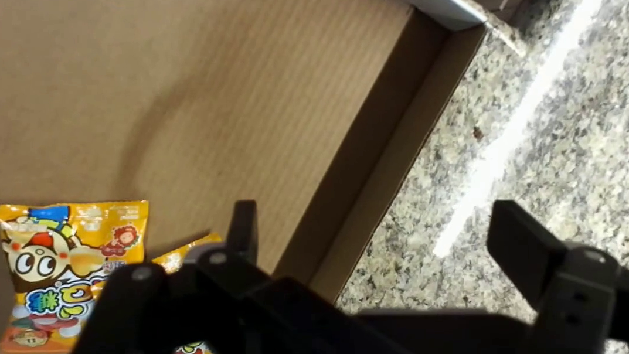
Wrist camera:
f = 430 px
Operator: What depth does the camera see the surface at (96,333) at?
a. 6 cm
b. 9 cm
Robot: b
Operator: At what distance from the camera does the speckled granite counter near (573,157) appear?
a. 162 cm
b. 17 cm
c. 76 cm
d. 36 cm
Robot: d
Operator: How far does the camera sit from the surface at (258,281)?
a. 10 cm
b. 6 cm
Robot: a
Operator: i need the depth for the surface at (624,248)
a. 19 cm
b. 39 cm
Robot: b
Operator: Compare the depth of the surface at (359,295) and the surface at (325,48); which is closer to the camera?
a. the surface at (359,295)
b. the surface at (325,48)
Robot: b
Operator: Please compute the straight-line distance between the surface at (624,248) and the speckled granite counter near (573,157).
a. 7 cm
b. 10 cm
Robot: b
Operator: Give me the depth of the surface at (0,326).
a. 15 cm
b. 29 cm
Robot: b
